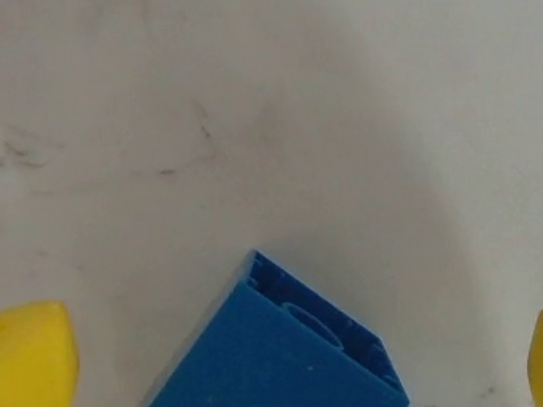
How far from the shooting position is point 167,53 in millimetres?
122

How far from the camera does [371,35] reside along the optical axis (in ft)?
0.397

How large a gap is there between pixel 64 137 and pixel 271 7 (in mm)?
49

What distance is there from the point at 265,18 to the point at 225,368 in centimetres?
6.7

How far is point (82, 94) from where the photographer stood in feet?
0.406

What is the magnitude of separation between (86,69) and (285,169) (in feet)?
0.145

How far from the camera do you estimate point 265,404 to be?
0.095 meters

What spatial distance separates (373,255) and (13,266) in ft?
0.234

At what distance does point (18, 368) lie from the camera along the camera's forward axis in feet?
0.269

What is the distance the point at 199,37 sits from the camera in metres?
0.122

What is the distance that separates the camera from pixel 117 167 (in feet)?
0.409

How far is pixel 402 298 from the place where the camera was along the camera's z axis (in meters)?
0.125

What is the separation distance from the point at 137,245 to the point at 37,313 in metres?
0.037

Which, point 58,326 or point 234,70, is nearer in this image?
point 58,326

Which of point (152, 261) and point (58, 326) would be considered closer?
point (58, 326)

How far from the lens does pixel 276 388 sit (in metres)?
0.094

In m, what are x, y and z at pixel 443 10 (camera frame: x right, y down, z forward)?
(0.034, -0.039, 0.120)

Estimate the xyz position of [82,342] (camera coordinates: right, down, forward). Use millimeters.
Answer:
(-37, 27, 128)

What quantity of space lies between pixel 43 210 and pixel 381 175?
6.7cm

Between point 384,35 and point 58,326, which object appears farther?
point 384,35

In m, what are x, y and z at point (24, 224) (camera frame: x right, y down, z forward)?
(-0.049, 0.004, 0.126)
